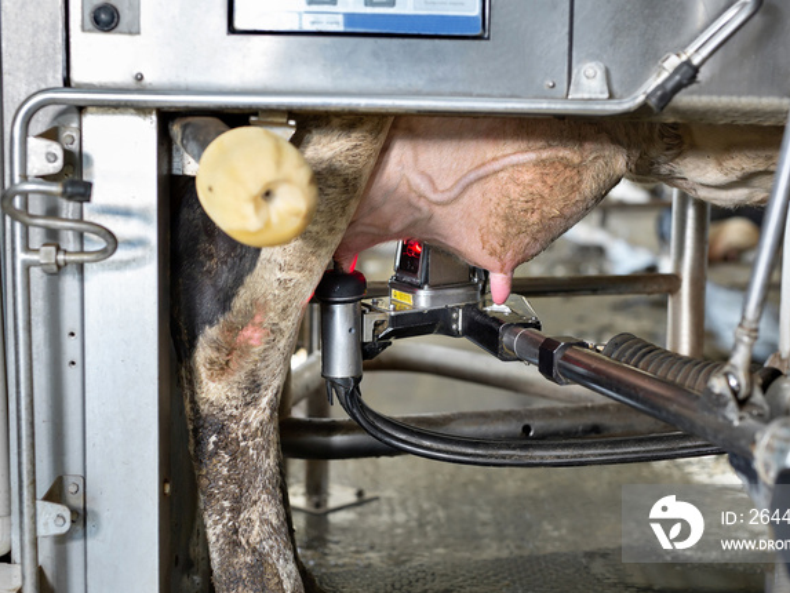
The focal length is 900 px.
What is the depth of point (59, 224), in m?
0.868
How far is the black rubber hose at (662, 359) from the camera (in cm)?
99.2
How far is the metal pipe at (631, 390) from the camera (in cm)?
91.4
